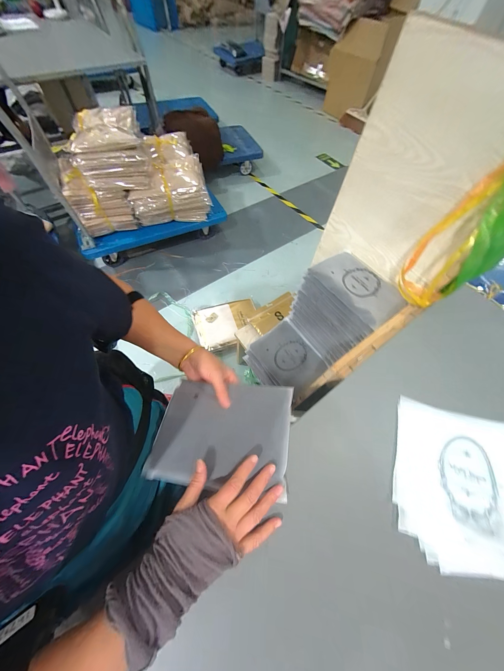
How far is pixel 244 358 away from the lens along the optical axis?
79.3 centimetres

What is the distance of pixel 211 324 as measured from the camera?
3.830ft

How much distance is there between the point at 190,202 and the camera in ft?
3.892

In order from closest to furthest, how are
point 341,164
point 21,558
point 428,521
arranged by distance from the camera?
point 21,558 < point 428,521 < point 341,164

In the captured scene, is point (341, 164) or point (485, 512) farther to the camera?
point (341, 164)

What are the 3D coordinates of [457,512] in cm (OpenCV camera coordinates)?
(30.3, 26.1, 33.0)

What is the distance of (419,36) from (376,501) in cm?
75.9

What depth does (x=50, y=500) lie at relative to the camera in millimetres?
184

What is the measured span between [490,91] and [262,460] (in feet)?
2.056

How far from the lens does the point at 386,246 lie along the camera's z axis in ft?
1.810

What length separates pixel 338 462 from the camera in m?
0.488

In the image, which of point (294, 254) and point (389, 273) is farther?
point (294, 254)

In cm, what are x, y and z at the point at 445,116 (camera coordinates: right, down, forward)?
(31.3, -35.6, 36.3)

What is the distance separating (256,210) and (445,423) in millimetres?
1713

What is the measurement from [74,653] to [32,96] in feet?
9.403

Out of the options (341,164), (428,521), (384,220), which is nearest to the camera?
(428,521)

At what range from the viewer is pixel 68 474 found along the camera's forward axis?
7.46 inches

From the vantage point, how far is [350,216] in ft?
1.921

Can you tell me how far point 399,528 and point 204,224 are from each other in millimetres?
1462

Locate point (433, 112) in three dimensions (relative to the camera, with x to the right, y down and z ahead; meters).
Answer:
(0.301, -0.369, 0.370)

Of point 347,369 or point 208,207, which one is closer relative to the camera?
point 347,369

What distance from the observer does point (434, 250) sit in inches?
18.12

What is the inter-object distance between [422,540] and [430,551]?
14 millimetres
